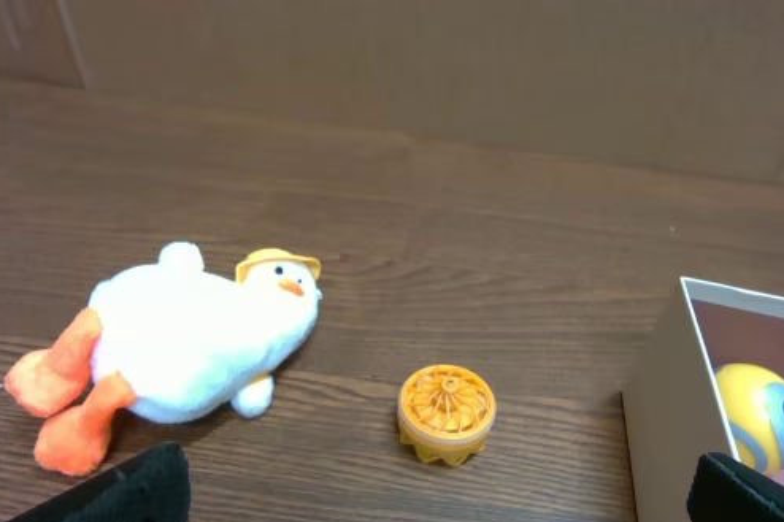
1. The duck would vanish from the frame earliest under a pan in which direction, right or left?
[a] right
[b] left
a
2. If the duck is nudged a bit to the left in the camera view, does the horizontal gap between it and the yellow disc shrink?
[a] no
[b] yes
a
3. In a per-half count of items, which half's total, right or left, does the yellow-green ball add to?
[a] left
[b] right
b
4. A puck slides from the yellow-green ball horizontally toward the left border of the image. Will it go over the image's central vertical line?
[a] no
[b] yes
b
